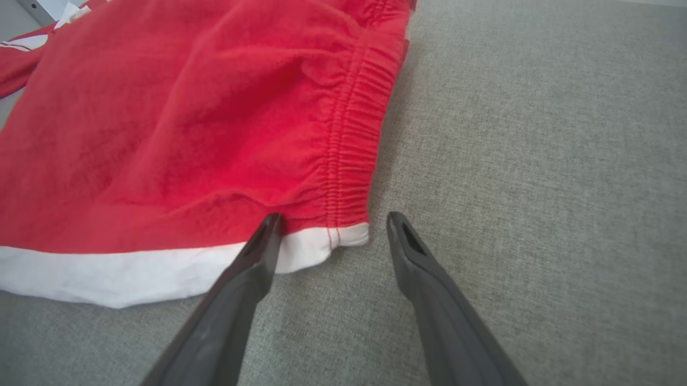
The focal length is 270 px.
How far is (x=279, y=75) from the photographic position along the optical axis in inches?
4.18

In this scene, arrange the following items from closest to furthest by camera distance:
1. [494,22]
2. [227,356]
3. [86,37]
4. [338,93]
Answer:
[227,356] < [338,93] < [86,37] < [494,22]

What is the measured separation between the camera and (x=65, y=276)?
0.130 m

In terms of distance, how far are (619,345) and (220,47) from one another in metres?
0.184

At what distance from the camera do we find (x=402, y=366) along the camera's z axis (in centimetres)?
9.5

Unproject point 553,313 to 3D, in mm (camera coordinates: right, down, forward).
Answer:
(74, 36, 90)

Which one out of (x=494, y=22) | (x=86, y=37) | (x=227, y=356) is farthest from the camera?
(x=494, y=22)

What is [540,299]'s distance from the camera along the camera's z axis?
93 millimetres

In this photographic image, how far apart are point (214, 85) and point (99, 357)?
0.483ft

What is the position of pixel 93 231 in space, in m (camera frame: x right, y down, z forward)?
(-0.134, 0.010, 0.134)

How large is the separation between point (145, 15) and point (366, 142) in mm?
128

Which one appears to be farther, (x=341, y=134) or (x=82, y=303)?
(x=82, y=303)

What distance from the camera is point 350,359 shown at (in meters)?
0.099

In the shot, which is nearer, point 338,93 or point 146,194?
point 338,93

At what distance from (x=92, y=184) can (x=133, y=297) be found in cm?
7.2

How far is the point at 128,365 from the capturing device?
0.122 m

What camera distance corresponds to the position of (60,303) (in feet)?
0.467

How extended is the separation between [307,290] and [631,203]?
5.31 inches

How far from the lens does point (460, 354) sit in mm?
59

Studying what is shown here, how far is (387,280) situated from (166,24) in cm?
15.9

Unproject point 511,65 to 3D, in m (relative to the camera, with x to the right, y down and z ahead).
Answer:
(0.091, -0.082, 0.142)

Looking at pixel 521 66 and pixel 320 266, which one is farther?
pixel 521 66

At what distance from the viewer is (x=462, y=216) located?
0.363 feet
